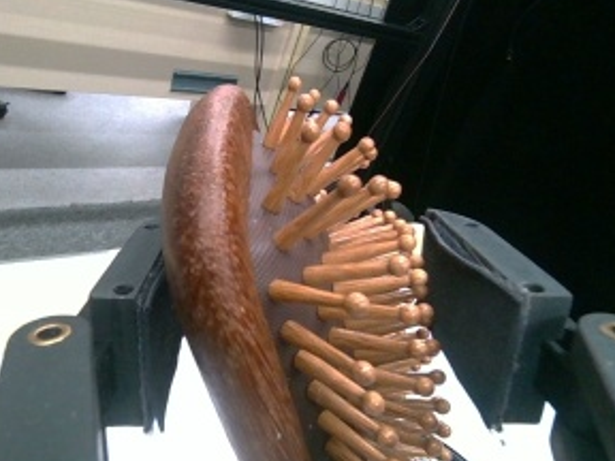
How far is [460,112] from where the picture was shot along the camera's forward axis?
4.619 ft

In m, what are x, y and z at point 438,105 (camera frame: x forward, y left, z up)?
(1.380, -0.376, 0.364)

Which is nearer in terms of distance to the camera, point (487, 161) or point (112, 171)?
point (487, 161)

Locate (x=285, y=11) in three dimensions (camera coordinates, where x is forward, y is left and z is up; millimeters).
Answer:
(1012, 51, 485)

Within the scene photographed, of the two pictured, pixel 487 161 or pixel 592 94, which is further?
pixel 487 161

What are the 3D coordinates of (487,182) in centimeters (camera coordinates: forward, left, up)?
(140.0, -51.8, 14.1)

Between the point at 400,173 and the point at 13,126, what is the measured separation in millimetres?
1336

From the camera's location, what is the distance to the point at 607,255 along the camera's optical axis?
3.844 feet

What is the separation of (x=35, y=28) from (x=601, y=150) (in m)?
1.38

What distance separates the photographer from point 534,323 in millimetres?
79

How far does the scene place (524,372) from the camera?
81 millimetres

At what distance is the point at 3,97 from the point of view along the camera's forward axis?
5.391 feet

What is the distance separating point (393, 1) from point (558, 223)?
0.72 metres

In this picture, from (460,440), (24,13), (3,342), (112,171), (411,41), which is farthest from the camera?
(112,171)

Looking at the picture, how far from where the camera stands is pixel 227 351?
65 millimetres

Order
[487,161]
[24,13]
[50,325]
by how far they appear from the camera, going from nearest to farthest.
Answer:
[50,325], [24,13], [487,161]

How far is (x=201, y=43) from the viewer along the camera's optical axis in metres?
1.29

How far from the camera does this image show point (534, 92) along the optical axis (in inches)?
50.24

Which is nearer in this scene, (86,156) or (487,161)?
(487,161)

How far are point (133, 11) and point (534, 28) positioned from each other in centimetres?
104.4

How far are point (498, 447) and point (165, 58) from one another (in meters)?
1.25

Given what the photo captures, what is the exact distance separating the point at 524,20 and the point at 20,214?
4.804 feet

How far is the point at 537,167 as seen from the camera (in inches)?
50.83
